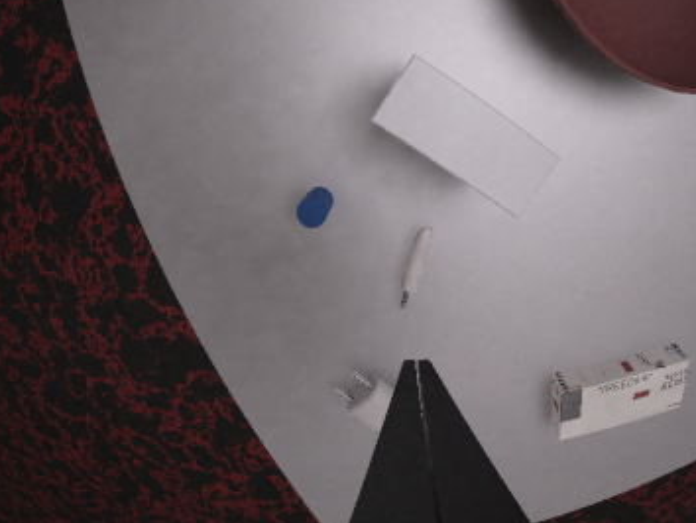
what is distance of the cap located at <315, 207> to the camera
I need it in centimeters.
around 24.7 centimeters

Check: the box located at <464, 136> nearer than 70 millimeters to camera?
no

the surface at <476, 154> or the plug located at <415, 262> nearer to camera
the surface at <476, 154>

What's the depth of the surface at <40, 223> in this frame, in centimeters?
around 101.9 centimeters

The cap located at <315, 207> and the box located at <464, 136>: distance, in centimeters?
around 10.3 centimeters

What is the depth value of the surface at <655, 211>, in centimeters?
around 25.4 centimeters

